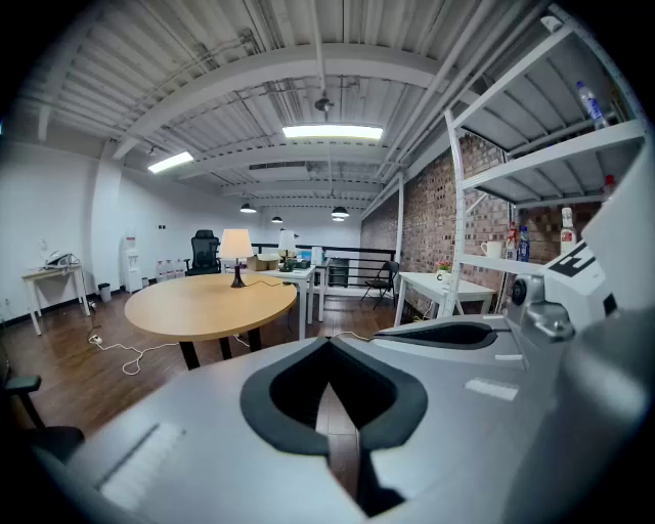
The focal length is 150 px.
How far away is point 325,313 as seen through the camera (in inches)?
89.30

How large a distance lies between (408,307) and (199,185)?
6.263 m

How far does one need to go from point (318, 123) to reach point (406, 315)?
3050 mm

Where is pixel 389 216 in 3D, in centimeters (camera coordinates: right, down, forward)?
(163.0, -109.7, 370.6)

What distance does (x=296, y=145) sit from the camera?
2619 mm

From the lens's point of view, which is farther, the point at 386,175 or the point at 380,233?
the point at 380,233

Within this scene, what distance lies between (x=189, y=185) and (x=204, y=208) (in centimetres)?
86.1

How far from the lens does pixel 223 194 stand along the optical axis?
4694 millimetres

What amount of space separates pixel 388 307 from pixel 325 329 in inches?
50.06

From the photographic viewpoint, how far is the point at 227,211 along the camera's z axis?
512.8cm

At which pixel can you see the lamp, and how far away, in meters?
[236, 249], 0.807 meters

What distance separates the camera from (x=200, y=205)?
3.841 m

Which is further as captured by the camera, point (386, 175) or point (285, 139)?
point (386, 175)

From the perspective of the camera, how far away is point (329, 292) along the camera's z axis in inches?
124.93

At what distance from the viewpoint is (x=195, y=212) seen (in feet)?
12.277

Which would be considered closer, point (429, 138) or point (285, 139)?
point (429, 138)

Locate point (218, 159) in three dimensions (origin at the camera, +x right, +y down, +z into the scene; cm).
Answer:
(-245.2, -229.6, 273.6)

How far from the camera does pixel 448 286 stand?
104.6 cm
